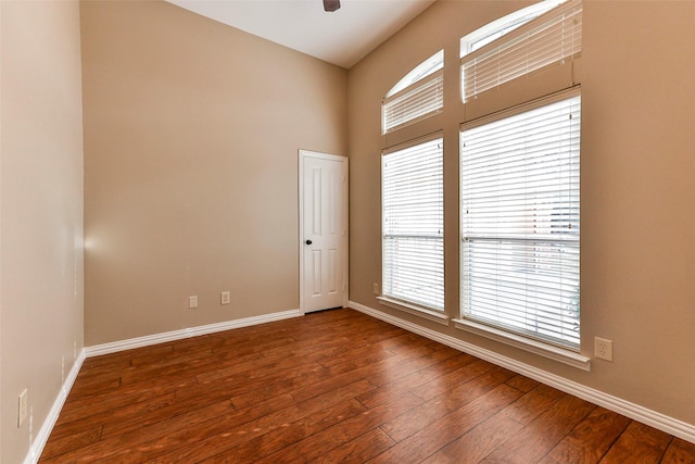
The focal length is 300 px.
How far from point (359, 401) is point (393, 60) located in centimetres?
346

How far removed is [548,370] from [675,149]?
1565mm

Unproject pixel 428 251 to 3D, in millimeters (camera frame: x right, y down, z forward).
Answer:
(839, 203, 3137)

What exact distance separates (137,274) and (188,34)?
2.49 m

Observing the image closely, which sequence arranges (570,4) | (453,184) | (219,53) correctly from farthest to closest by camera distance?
(219,53) → (453,184) → (570,4)

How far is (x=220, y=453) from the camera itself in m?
1.53

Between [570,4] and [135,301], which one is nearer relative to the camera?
[570,4]

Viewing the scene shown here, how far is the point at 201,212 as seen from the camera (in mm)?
3205

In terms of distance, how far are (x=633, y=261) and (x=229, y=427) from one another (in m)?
2.56

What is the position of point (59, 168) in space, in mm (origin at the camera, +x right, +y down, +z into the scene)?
(-1892, -413, 1985)

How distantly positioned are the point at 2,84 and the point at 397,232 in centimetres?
309

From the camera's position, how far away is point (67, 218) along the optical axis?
7.15ft

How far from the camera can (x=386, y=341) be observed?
2996mm

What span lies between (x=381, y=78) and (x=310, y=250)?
2306 millimetres

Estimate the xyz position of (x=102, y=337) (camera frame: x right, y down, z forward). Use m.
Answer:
(-2.21, 0.95, 2.74)

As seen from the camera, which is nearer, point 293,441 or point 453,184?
point 293,441

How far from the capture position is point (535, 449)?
5.09 ft

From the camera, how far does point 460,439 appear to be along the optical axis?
5.33 ft

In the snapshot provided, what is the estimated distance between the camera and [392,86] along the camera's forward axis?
3.51 meters

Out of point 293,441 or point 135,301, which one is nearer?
point 293,441

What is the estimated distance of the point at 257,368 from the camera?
2.44 m

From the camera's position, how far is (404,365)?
2477 mm

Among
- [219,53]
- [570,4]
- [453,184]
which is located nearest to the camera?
[570,4]
